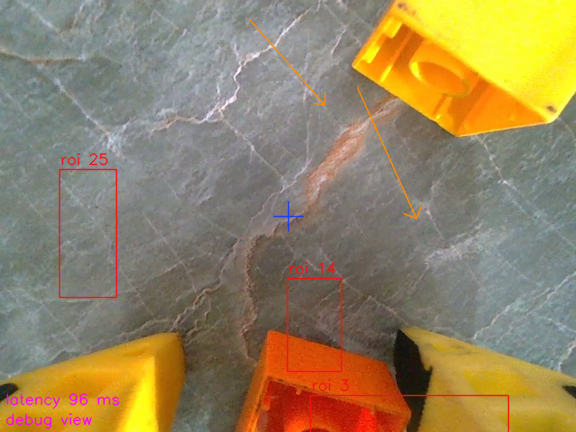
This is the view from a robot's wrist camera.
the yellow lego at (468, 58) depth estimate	5 cm
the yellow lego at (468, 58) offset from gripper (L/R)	3 cm right
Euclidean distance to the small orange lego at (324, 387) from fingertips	2 cm
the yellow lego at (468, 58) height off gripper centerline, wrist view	7 cm up
